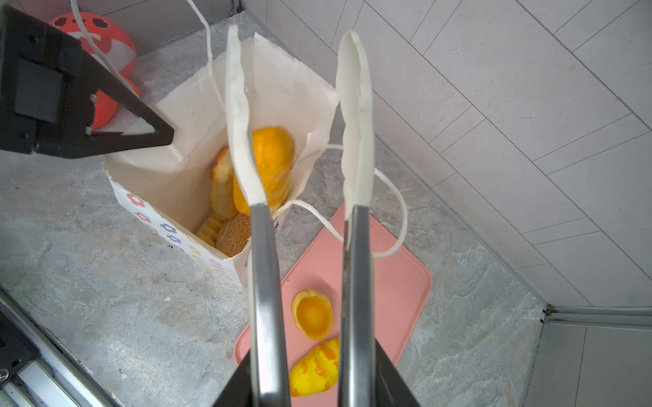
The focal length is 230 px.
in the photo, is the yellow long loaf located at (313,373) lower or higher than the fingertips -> In the photo, the yellow long loaf located at (313,373) appears lower than the fingertips.
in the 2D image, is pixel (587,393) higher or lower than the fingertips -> Pixel (587,393) is lower in the 2D image.
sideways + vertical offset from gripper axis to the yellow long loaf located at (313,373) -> Just 0.2 cm right and 29.4 cm down.
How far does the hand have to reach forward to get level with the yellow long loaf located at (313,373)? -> I'd say 16.9 cm.
